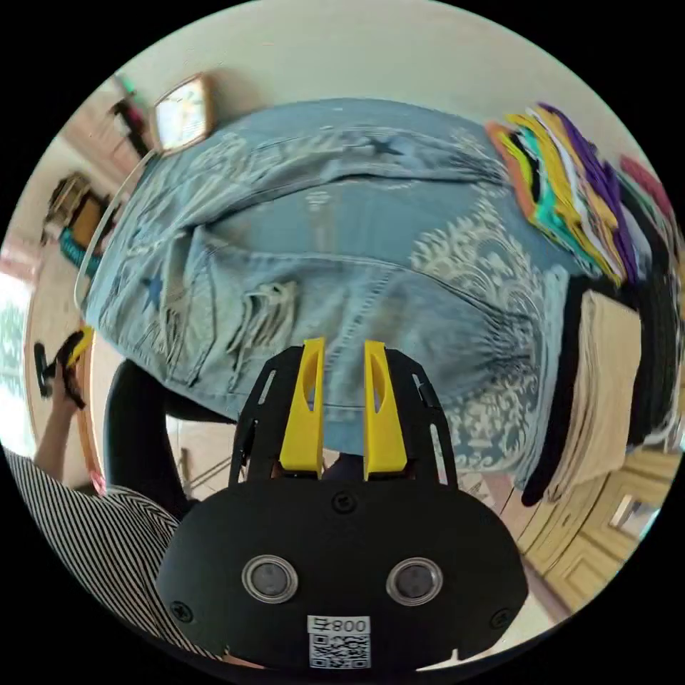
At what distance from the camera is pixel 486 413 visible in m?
0.270

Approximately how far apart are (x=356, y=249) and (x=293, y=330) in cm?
17.3

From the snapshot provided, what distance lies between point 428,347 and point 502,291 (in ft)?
0.621

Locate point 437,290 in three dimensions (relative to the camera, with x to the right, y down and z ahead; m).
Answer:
(0.151, -0.096, 0.301)

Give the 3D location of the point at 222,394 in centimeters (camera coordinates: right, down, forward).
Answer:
(-22.0, 8.4, 31.5)

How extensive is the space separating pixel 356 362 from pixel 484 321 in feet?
0.753

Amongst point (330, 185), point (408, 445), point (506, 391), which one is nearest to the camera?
point (408, 445)

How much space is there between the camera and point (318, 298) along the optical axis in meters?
0.305

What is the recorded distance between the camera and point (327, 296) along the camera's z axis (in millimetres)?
304

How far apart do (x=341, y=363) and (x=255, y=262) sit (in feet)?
0.782

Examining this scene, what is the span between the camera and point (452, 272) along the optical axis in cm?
30.2

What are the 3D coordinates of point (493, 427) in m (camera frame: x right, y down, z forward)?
(0.249, 0.133, 0.266)

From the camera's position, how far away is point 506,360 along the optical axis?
277 mm

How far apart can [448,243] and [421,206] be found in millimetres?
98

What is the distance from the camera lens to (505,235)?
29.8 centimetres

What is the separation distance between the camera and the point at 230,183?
37.1 cm

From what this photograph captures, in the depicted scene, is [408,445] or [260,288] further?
[260,288]

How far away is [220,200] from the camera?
1.152 feet

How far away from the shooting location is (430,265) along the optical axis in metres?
0.308

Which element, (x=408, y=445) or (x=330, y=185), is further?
(x=330, y=185)

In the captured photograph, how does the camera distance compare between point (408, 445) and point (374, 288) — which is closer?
point (408, 445)

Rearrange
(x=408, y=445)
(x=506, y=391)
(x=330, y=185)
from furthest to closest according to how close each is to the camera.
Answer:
(x=330, y=185), (x=506, y=391), (x=408, y=445)

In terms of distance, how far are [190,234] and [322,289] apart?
39.1cm
